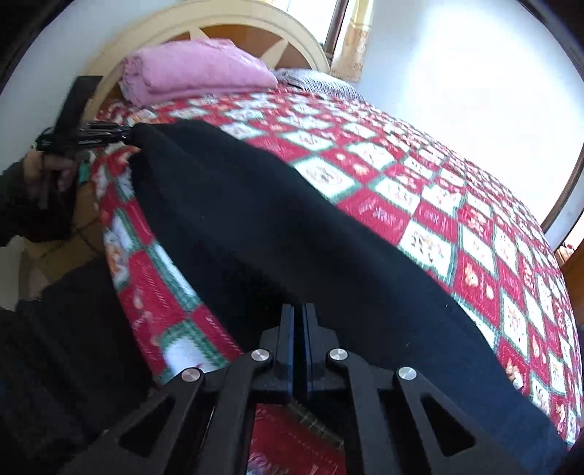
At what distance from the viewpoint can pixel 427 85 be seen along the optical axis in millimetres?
1443

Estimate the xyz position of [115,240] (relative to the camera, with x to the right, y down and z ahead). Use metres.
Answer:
(-0.223, -0.013, 0.215)

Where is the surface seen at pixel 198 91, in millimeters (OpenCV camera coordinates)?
(-316, -527, 554)

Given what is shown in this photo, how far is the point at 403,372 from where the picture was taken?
0.065 metres

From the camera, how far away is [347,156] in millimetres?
375

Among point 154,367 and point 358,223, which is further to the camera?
point 358,223

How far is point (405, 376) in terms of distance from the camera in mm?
62

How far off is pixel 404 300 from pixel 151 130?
0.361 m

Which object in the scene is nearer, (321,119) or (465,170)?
(321,119)

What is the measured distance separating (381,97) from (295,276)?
2492mm

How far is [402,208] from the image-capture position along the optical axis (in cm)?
30.6

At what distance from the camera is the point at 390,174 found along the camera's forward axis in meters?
0.384

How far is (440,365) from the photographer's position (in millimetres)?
134

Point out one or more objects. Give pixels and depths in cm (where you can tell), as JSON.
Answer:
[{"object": "pants", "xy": [274, 219], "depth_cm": 20.4}, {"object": "cream headboard", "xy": [233, 22]}]

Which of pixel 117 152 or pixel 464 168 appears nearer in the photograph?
pixel 117 152

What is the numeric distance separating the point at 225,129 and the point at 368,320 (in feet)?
1.289

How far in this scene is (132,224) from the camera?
0.221 meters

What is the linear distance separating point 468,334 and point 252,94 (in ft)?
2.933
